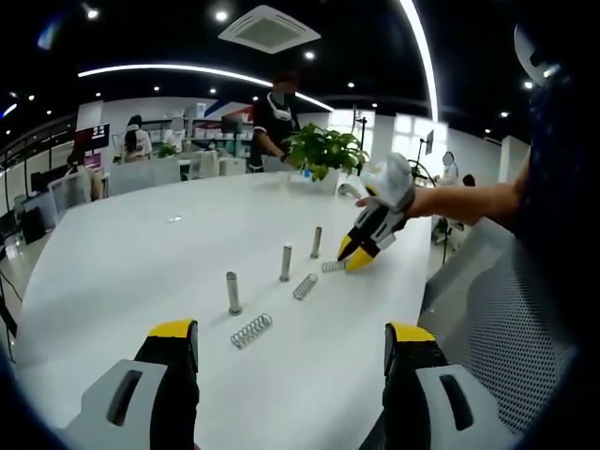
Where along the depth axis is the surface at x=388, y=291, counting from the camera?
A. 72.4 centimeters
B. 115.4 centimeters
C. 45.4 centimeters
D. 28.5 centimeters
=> D.
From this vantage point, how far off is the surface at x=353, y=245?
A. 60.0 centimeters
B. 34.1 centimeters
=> B.
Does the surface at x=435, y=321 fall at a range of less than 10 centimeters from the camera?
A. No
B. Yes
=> A.
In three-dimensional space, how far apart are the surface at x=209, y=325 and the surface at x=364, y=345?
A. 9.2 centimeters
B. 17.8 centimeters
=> B.
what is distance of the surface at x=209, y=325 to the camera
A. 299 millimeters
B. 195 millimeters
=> B.
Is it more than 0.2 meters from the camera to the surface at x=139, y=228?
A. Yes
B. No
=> A.
